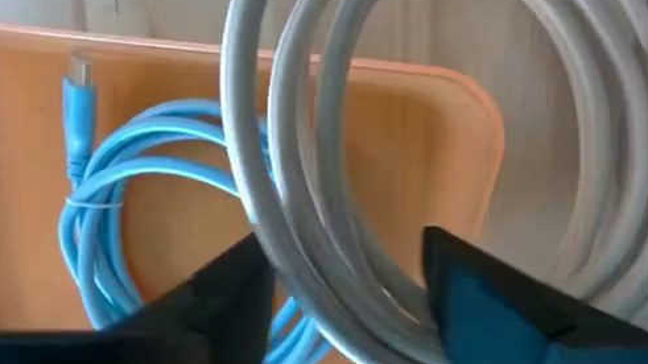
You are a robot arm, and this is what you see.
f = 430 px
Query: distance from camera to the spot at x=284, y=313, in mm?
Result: 191
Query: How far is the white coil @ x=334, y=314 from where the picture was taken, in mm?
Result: 93
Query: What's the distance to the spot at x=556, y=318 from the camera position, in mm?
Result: 63
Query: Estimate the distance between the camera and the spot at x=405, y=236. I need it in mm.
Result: 186
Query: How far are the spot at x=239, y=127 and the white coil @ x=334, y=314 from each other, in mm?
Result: 45
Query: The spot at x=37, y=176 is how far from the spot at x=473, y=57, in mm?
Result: 215
